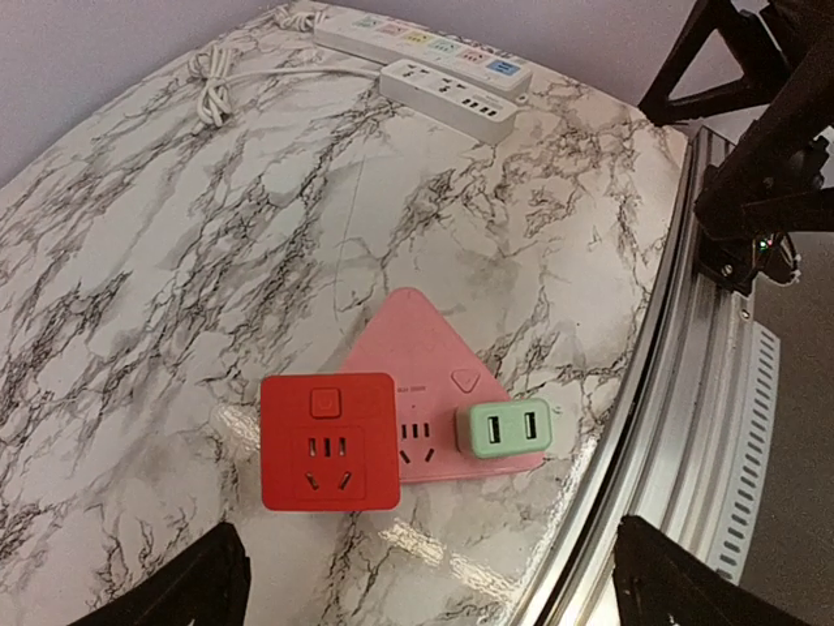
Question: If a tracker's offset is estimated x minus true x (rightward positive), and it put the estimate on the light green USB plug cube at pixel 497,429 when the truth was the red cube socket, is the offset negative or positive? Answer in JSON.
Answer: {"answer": "positive"}

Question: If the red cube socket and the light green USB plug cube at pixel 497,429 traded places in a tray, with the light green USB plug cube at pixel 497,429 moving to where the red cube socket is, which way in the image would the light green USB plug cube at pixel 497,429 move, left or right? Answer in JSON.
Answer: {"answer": "left"}

